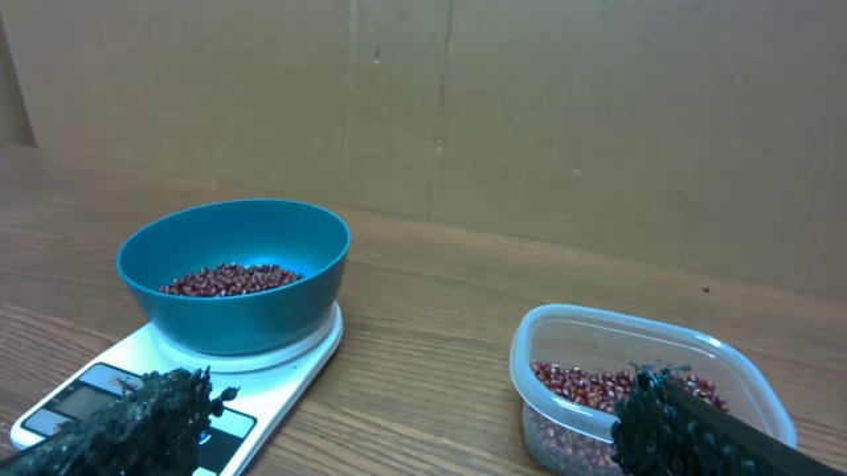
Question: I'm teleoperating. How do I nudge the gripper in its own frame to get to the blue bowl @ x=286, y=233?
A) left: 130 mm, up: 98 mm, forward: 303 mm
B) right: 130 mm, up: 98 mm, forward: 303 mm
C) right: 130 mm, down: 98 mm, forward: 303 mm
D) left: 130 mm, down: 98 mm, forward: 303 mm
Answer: D)

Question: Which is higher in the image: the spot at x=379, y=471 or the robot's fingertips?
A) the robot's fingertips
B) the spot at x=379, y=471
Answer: A)

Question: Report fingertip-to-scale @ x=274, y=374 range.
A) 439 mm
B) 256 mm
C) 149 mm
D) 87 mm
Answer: B)

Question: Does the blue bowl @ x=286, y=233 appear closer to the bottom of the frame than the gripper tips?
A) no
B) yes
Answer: A)

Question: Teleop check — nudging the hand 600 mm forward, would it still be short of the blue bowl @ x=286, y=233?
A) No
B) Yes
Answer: A)

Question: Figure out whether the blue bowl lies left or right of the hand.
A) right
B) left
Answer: B)

